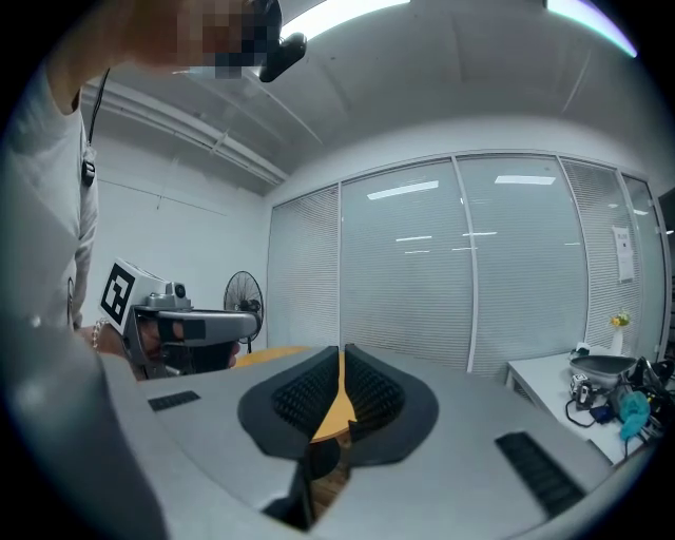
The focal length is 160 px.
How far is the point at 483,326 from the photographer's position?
840 mm

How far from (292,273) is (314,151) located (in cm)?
156.1

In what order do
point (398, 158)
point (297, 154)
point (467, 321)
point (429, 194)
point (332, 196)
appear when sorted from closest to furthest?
point (467, 321), point (429, 194), point (398, 158), point (332, 196), point (297, 154)

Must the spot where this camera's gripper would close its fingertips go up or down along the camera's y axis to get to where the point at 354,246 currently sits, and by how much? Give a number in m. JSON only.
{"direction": "up", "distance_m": 0.251}

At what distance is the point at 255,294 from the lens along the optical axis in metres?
1.66

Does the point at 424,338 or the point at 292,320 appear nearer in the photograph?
the point at 424,338

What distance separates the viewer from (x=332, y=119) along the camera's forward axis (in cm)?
164.7

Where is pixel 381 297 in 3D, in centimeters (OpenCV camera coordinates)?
(33.8, 23.2, 123.6)

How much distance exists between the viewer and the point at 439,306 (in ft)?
3.35

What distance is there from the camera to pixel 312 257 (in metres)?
1.60

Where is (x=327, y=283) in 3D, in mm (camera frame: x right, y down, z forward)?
(-106, 135, 1492)

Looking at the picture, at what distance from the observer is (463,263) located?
955mm

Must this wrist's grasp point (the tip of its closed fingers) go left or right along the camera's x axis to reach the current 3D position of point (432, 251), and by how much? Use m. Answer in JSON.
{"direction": "right", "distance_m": 0.695}

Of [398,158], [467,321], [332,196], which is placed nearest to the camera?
[467,321]

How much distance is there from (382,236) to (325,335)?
1.04 m

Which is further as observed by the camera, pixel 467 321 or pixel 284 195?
pixel 284 195

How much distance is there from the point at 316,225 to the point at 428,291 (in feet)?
3.95

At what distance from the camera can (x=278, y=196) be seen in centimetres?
200.4

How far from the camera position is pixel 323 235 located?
156.4 cm

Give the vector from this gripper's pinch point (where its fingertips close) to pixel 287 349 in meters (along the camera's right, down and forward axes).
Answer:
(-0.429, 0.634, 1.136)

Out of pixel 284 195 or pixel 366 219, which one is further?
pixel 284 195

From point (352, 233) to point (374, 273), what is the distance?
1.354 ft

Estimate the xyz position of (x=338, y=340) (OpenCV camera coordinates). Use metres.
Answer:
(-0.006, 0.653, 1.393)

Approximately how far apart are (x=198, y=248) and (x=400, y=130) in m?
2.44

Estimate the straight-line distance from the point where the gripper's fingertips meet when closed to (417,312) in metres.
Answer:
1.18

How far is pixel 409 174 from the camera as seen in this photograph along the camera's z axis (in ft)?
3.87

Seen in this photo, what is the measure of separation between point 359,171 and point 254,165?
4.197 feet
